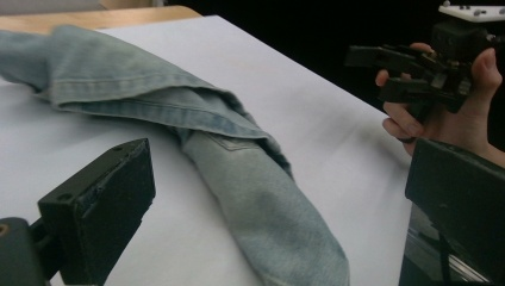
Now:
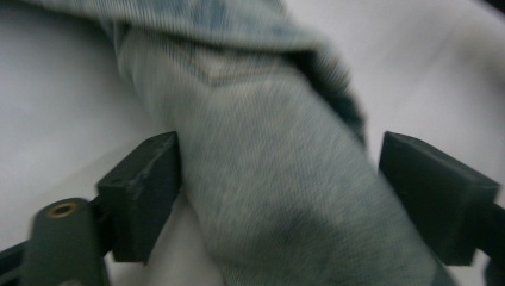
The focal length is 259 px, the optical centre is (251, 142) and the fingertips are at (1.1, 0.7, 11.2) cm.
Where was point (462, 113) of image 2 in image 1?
[359, 168]
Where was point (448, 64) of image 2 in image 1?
[352, 143]
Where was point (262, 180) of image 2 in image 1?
[249, 184]
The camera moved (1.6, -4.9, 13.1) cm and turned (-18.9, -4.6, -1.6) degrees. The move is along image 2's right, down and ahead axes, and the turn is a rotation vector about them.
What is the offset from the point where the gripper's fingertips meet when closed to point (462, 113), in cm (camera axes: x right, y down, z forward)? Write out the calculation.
Same point in image 1: (359, 168)
Lens distortion: small
With the camera's turn undone = (359, 168) rotated by (18.9, 4.6, 1.6) degrees = (387, 84)
Disparity in x = 387 - 462 = -75 px
Pixels from centre = 387 - 251 = 136 px
Depth = (focal length · move right - pixels from centre · move ahead) / disparity = (259 · 1.6 - 136 · 13.1) / (-75) = (414.4 - 1781.6) / (-75) = -1367.2 / (-75) = 18.2 cm
Right of the camera ≈ 15.0 cm
Down from the camera ≈ -2.0 cm
Offset = (right, down, depth) - fingertips = (15.0, -2.0, 18.2) - (1.1, 0.7, 11.2) = (13.9, -2.7, 7.0) cm
Is that point where the fingertips would close? no
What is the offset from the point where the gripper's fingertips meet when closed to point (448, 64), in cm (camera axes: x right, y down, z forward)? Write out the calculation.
Same point in image 1: (352, 143)
Lens distortion: small
With the camera's turn undone = (352, 143) rotated by (18.9, 4.6, 1.6) degrees = (385, 56)
Disparity in x = 385 - 448 = -63 px
Pixels from centre = 385 - 251 = 134 px
Depth = (focal length · move right - pixels from centre · move ahead) / disparity = (259 · 1.6 - 134 · 13.1) / (-63) = (414.4 - 1755.4) / (-63) = -1341 / (-63) = 21.3 cm
Right of the camera ≈ 16.4 cm
Down from the camera ≈ -6.5 cm
Offset = (right, down, depth) - fingertips = (16.4, -6.5, 21.3) - (1.1, 0.7, 11.2) = (15.3, -7.2, 10.1) cm
Is that point where the fingertips would close? no
